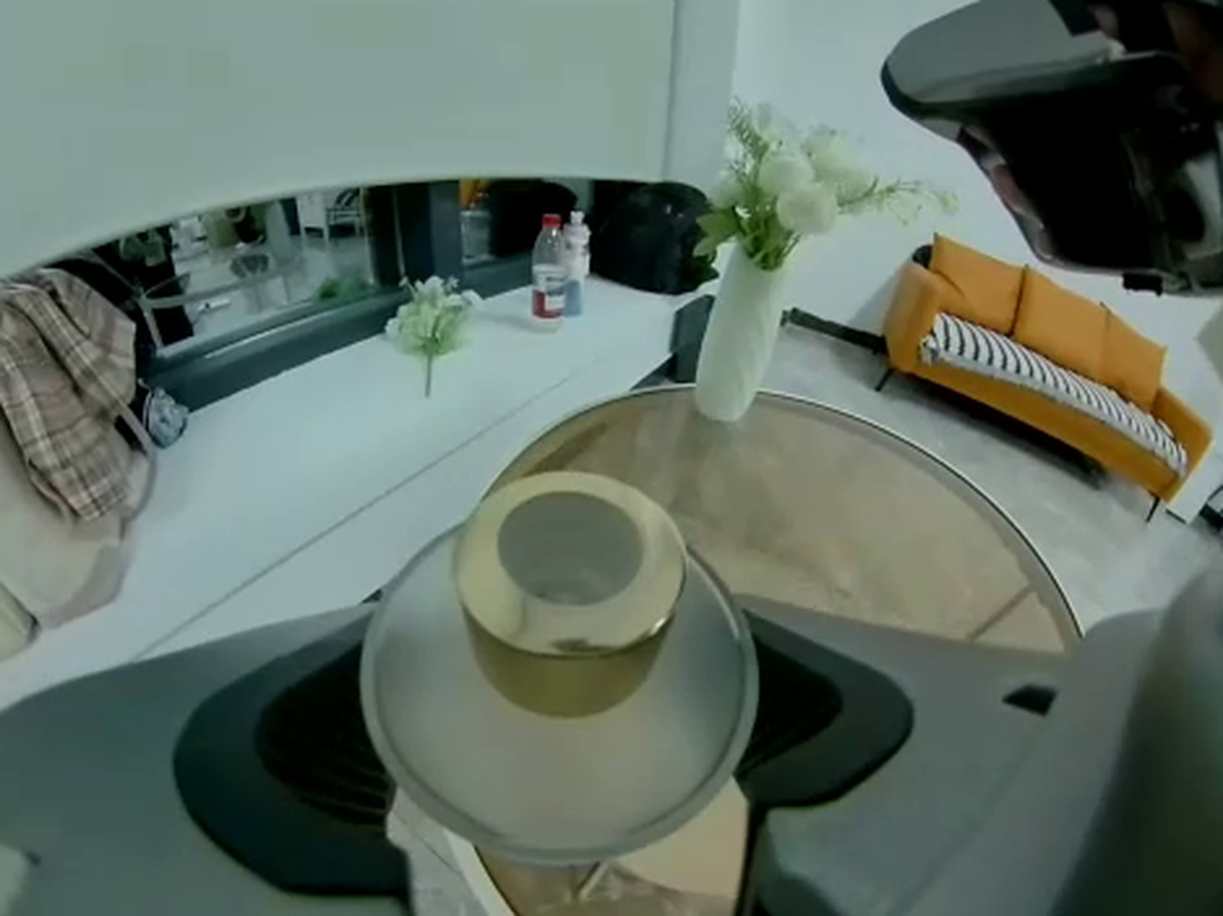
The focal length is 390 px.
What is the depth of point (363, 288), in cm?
87.1
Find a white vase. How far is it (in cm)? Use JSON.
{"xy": [747, 317], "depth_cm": 37.1}
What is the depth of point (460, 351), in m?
0.72
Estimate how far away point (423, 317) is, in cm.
68.7
